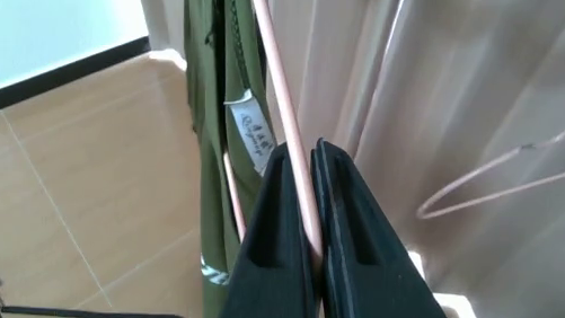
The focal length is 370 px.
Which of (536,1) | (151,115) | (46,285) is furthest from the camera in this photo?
(151,115)

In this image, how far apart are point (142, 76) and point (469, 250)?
4.887 ft

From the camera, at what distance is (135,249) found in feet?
3.858

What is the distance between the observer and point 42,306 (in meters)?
1.065

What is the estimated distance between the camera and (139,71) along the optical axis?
66.95 inches

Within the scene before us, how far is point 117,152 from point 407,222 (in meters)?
1.089

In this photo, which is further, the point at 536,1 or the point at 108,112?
the point at 108,112

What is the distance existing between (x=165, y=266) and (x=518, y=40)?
1075 mm

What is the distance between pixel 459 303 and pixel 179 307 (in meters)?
0.829

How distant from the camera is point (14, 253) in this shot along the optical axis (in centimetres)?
116.4

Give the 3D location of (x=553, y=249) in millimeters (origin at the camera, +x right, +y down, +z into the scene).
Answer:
(613, 206, 816)

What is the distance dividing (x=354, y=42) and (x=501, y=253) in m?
0.646

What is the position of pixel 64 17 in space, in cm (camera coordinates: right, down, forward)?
(-93.2, -60.6, 155.4)

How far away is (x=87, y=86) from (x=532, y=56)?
167.3 centimetres

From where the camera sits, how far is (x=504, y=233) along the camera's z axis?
34.39 inches

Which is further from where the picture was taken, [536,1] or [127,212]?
[127,212]

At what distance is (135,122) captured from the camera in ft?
4.961

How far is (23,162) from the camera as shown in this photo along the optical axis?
138.3 cm

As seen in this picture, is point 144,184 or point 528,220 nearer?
point 528,220

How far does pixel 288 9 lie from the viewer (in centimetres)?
93.4

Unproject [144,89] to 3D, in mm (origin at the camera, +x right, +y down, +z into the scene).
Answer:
(-614, -309, 1631)

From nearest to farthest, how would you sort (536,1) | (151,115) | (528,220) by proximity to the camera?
(536,1)
(528,220)
(151,115)

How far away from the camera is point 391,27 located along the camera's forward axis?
74.6 centimetres
